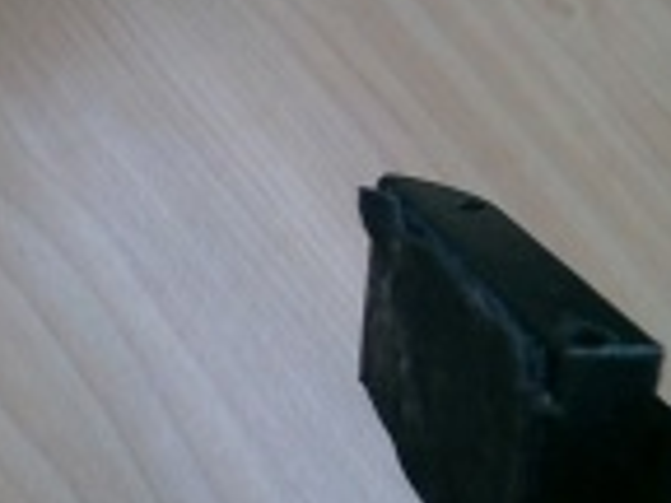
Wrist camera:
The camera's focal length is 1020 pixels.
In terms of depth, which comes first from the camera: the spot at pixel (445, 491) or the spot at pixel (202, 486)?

The spot at pixel (445, 491)

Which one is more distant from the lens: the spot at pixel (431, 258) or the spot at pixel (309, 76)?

The spot at pixel (309, 76)

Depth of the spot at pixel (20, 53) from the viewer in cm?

24.6 cm

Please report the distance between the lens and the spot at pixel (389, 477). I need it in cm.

24.4 cm

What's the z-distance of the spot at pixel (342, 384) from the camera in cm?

24.8 cm

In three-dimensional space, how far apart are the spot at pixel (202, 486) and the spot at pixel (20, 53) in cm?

11.5 cm

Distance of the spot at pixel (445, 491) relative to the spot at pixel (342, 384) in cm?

15.7 cm

